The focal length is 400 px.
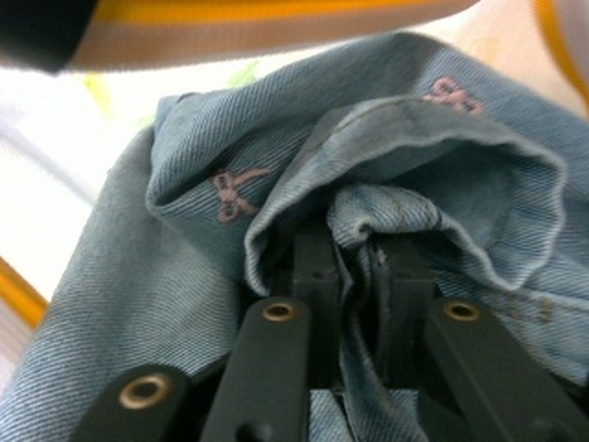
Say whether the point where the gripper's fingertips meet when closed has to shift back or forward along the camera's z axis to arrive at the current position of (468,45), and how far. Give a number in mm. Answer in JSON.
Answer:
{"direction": "forward", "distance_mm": 143}

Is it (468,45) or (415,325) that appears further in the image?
(468,45)

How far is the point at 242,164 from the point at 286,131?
1.3 centimetres

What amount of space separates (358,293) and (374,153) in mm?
32

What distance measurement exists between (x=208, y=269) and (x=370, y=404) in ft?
0.171

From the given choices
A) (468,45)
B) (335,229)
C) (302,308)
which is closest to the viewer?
(302,308)

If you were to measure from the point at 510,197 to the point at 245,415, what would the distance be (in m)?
0.085

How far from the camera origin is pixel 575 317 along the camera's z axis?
0.087 meters

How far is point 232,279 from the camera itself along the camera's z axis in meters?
0.106

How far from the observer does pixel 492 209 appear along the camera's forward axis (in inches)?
3.96

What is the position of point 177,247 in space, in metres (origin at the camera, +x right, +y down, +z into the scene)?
(-0.032, 0.007, 0.111)

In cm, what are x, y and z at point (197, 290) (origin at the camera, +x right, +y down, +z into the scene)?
(-2.4, 1.7, 10.2)

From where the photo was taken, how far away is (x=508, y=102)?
11.0 cm

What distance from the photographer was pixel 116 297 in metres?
0.095

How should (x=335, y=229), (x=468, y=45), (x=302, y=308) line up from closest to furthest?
(x=302, y=308), (x=335, y=229), (x=468, y=45)

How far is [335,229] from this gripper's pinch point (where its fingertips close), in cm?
2.2

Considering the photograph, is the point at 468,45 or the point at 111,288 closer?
the point at 111,288

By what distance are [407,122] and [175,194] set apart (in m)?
0.057

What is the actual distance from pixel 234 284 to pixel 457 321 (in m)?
0.059

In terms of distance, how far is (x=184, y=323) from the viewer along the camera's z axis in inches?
3.77

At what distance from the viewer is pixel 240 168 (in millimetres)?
95

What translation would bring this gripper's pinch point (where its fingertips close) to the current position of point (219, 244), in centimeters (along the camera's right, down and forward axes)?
(-3.3, -0.2, -1.4)

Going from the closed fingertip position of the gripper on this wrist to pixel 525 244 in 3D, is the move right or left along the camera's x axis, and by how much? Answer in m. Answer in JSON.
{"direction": "right", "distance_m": 0.041}

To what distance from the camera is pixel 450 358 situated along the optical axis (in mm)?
59

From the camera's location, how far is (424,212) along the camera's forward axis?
9.1cm

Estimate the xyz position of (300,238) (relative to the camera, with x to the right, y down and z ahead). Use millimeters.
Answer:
(2, 4, 92)

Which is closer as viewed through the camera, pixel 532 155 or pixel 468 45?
pixel 532 155
